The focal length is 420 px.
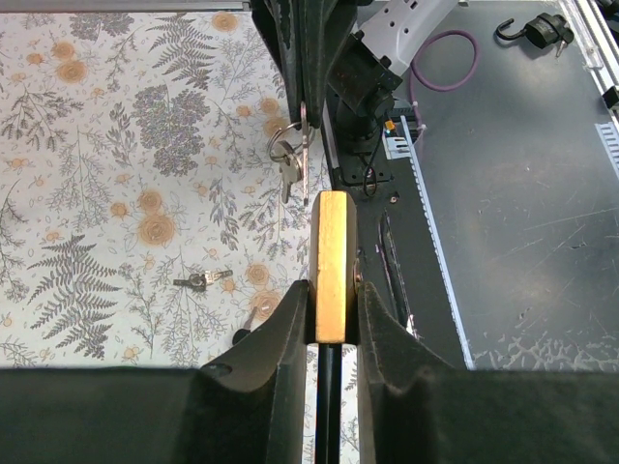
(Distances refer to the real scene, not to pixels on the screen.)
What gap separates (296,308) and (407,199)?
498 mm

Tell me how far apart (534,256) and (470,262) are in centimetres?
10.0

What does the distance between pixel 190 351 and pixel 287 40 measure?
16.47 inches

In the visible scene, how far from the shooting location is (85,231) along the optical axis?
53.6 cm

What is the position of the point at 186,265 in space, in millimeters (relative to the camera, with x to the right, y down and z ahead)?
(-152, 42, 530)

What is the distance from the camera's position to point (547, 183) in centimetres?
62.0

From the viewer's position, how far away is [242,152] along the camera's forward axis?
594mm

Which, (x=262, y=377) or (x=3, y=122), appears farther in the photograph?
(x=3, y=122)

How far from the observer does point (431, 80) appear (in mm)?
672

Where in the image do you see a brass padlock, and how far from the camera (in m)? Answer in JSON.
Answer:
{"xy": [332, 255], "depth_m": 0.120}

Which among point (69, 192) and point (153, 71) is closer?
point (69, 192)

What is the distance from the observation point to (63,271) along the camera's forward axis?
516mm

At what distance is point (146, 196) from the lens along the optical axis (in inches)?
21.99

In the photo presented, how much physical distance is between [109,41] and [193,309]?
0.433m

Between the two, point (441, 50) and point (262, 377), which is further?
point (441, 50)

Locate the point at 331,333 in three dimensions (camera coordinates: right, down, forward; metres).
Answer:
(0.006, 0.028, 0.113)

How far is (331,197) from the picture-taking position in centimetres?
12.5

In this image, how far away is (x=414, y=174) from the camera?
1.973ft
